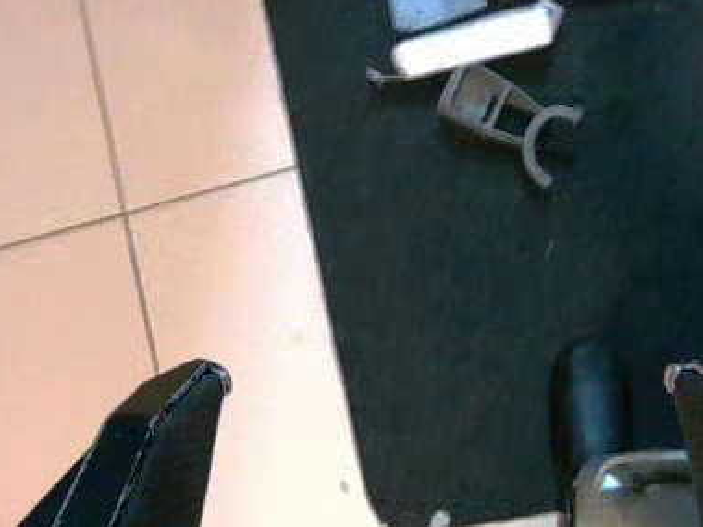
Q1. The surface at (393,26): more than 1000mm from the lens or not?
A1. no

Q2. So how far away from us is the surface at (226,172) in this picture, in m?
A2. 0.720

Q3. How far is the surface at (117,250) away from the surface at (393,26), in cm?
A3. 33.6

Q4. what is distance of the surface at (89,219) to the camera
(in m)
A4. 0.747

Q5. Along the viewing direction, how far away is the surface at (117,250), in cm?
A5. 74.0

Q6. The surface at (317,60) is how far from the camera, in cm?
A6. 70.2

